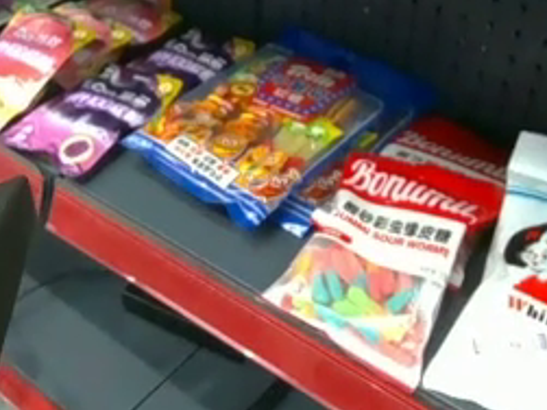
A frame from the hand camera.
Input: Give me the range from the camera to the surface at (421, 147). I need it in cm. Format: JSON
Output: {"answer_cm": 64.9}
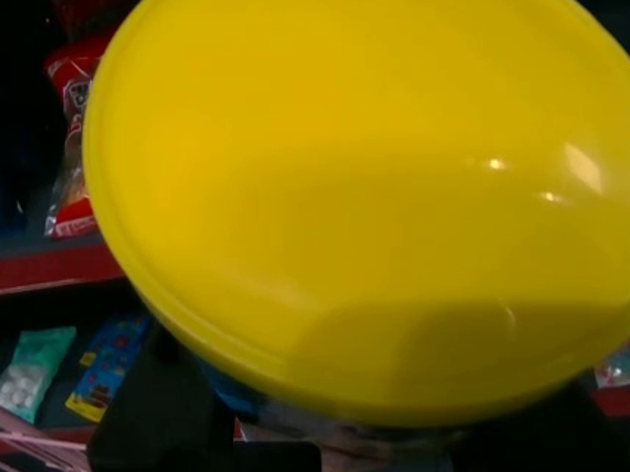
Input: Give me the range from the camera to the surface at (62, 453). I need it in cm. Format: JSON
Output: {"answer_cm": 57.3}
